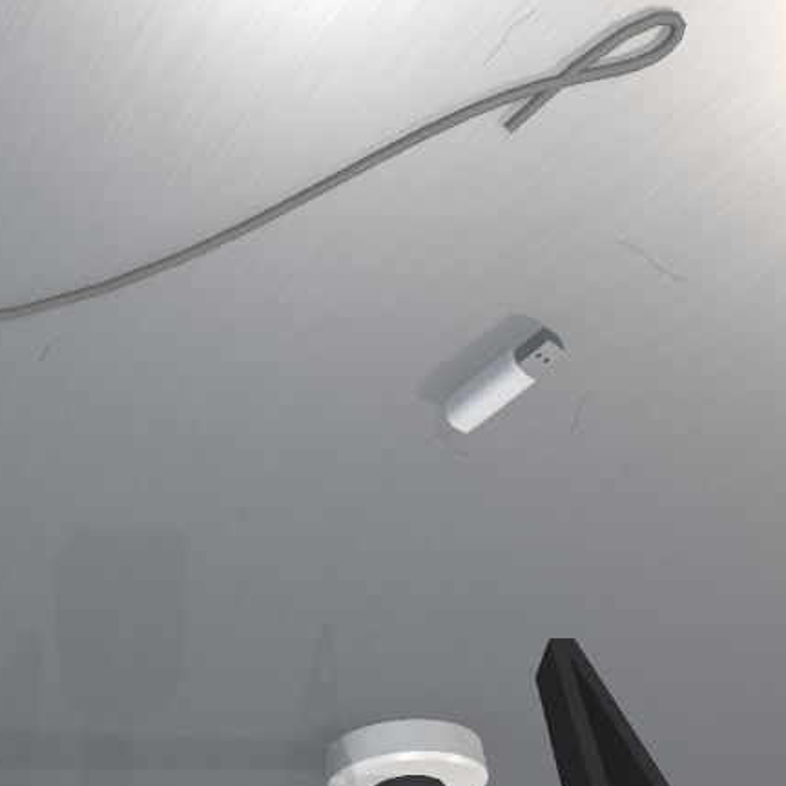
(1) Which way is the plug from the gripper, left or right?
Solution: The plug lies to the gripper's right.
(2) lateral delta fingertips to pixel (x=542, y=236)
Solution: The left/right gap between the gripper fingers and pixel (x=542, y=236) measures 80 millimetres right.
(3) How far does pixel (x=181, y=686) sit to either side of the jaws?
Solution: Compared with the fingertips, pixel (x=181, y=686) sits off to the side by 41 millimetres left.
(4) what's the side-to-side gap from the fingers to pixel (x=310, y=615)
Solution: Centering the tool tip on pixel (x=310, y=615) calls for a sideways translation of 21 millimetres right.
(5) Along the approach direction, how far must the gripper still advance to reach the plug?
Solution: Ignoring sideways offset, the plug is ahead of the fingertips along the gripper's pointing direction by 121 millimetres.
